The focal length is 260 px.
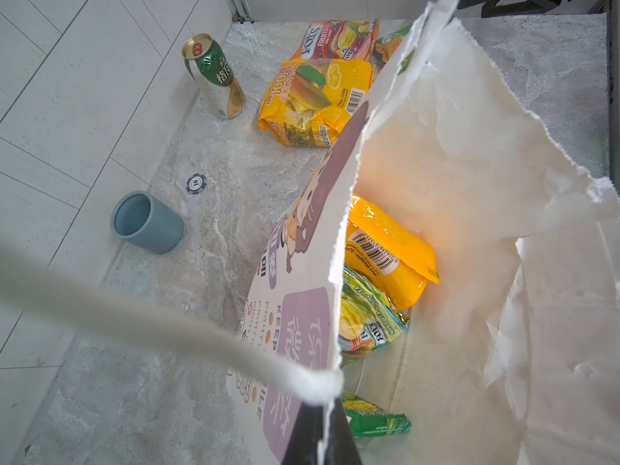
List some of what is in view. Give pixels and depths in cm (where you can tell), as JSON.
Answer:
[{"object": "cord handle", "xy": [119, 310]}, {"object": "paper bag", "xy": [460, 161], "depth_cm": 18.8}]

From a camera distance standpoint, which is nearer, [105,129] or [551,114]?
[551,114]

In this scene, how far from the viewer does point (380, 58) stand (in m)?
0.512

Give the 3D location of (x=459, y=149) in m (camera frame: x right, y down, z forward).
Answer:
(0.105, -0.054, 0.180)

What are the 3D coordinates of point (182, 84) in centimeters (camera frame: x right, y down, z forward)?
(-27.8, -30.2, 59.2)

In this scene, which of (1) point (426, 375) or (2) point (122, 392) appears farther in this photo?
(2) point (122, 392)

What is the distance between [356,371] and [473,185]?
242mm

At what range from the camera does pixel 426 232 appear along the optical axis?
10.81 inches

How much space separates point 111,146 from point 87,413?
0.411 meters

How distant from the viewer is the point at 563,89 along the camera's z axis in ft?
1.316

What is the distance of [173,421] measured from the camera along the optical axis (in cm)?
35.3

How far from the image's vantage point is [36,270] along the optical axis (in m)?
0.406

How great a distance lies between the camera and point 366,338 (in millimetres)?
278

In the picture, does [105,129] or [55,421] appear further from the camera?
[105,129]

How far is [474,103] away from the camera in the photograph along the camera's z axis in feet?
0.498

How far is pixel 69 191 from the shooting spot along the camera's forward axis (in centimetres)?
43.9

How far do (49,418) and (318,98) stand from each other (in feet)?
2.083

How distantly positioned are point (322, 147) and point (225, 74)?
0.212 m
